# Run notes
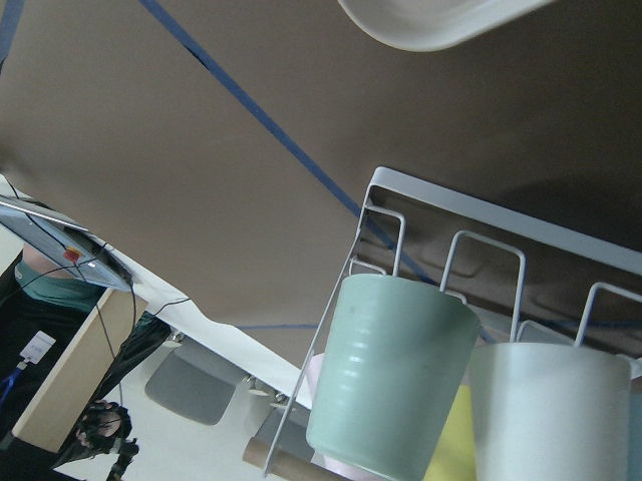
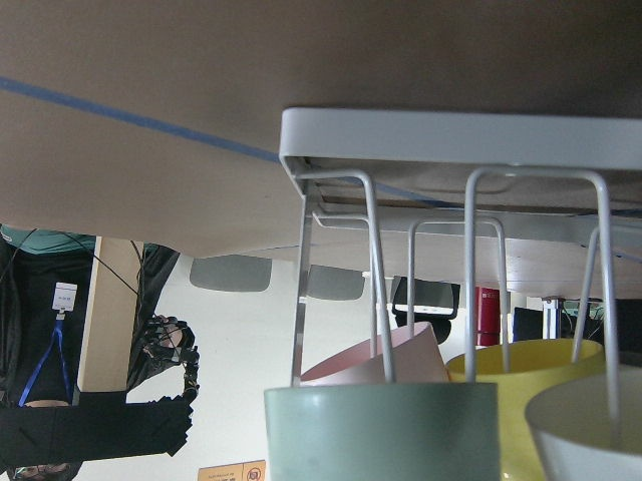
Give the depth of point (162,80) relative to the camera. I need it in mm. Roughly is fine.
128 millimeters

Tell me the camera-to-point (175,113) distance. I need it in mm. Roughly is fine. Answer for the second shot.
151 millimeters

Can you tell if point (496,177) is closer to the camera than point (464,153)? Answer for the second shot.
No

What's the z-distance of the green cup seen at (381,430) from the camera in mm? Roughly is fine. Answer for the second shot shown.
109 millimeters

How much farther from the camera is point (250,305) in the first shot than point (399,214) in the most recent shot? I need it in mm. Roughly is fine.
331 millimeters

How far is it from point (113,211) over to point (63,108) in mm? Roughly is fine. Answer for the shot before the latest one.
156 millimeters

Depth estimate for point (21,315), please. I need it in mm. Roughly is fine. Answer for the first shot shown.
1362 millimeters

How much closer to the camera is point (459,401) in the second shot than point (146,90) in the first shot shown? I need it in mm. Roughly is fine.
196 millimeters

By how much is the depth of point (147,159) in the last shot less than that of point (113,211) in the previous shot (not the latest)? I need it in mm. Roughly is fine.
301 millimeters

